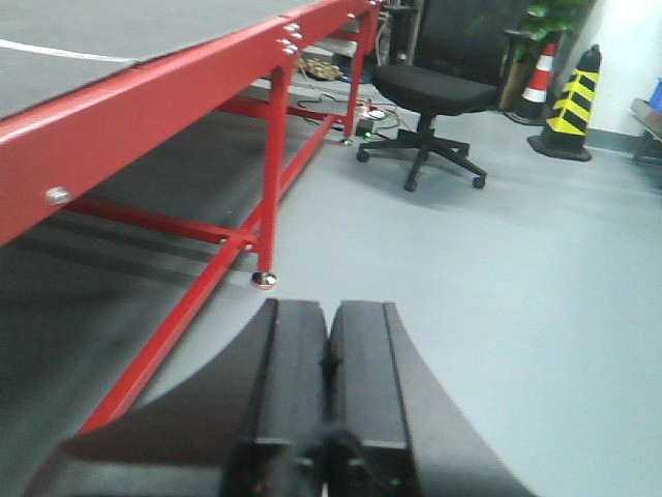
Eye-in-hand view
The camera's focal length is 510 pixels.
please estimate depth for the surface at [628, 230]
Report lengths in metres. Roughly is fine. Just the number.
2.35

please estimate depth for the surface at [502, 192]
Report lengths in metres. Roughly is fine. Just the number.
2.56

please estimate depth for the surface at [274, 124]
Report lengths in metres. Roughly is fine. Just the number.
1.30

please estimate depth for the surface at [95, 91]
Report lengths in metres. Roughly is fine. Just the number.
0.59

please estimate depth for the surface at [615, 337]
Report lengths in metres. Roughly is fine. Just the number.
1.64

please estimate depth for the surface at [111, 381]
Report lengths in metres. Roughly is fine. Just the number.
1.23

